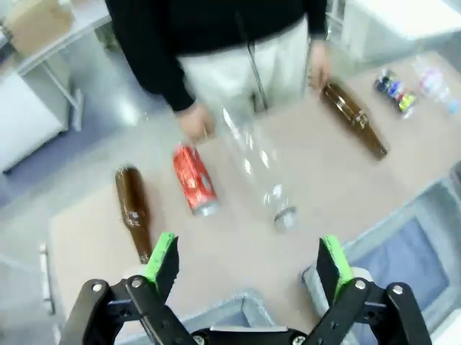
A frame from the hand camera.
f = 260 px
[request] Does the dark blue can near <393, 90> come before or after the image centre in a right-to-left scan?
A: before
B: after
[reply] A
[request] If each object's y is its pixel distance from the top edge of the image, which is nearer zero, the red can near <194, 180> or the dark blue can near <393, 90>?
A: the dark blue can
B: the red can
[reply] A
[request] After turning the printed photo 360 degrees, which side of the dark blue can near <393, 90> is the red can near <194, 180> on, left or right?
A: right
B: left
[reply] B
